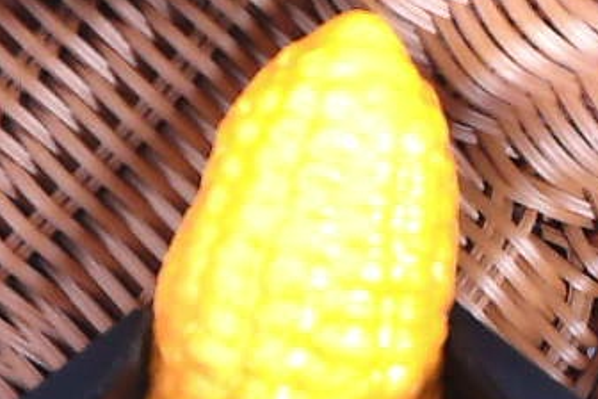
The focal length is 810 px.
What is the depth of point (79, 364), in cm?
10.2
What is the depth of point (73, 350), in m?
0.147
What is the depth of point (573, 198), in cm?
14.2
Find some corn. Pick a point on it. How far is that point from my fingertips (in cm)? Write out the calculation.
Where the fingertips would meet: at (302, 328), depth ≈ 12.3 cm
Corn: at (305, 285), depth ≈ 9.8 cm
Forward = object depth − fingertip depth = 9.8 − 12.3 = -2.5 cm
Right of the fingertips ≈ 0.0 cm
Down from the fingertips ≈ -1.1 cm
Straight-line distance = √(forward² + right² + down²) = √((-2.5)² + 0.0² + (-1.1)²) = 2.7 cm
